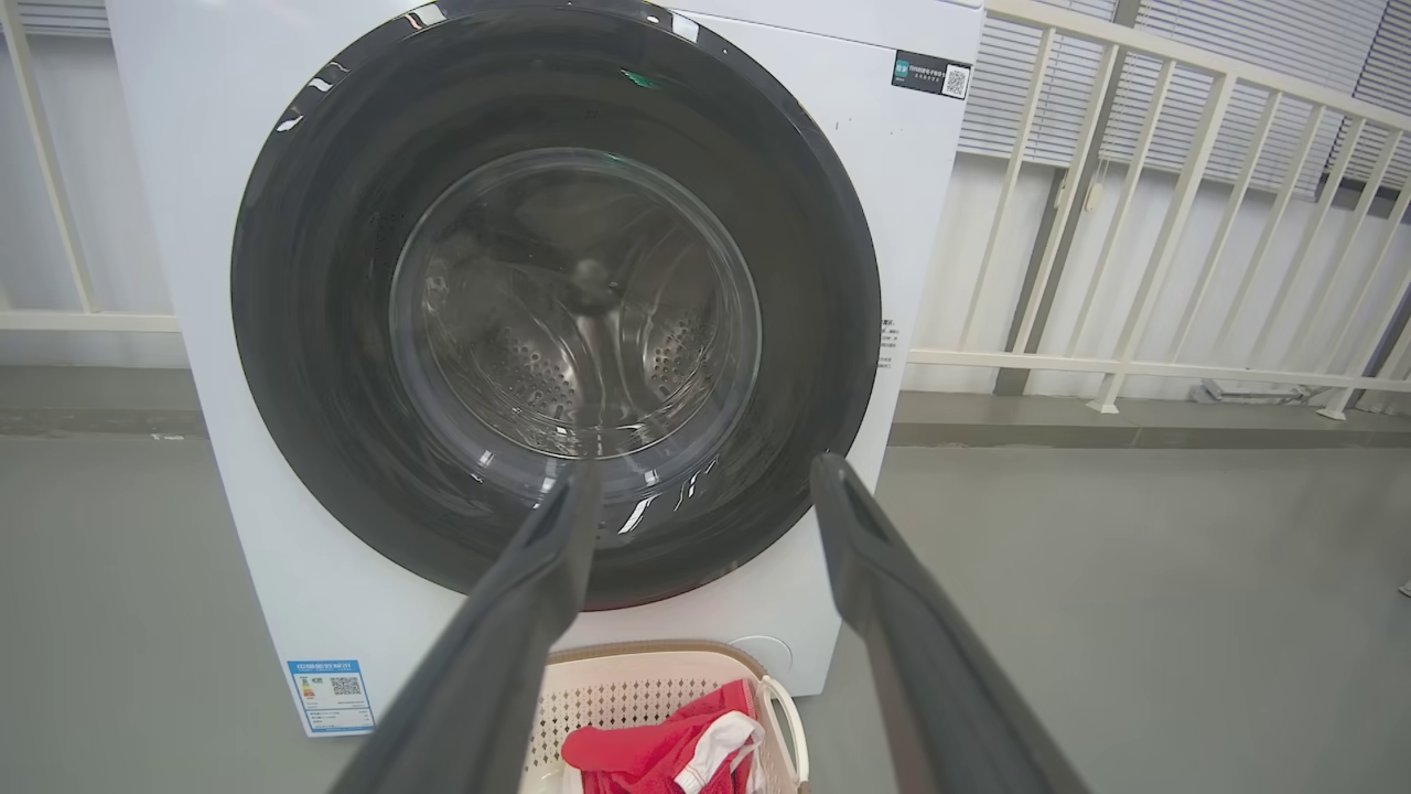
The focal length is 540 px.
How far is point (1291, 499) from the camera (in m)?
1.521
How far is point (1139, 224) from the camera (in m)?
1.432
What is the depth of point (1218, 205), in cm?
141.7
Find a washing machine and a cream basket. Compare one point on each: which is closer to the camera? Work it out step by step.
Washing machine: at (546, 218), depth ≈ 43.6 cm
Cream basket: at (614, 685), depth ≈ 59.0 cm
Depths: 43.6 < 59.0
Closer: washing machine
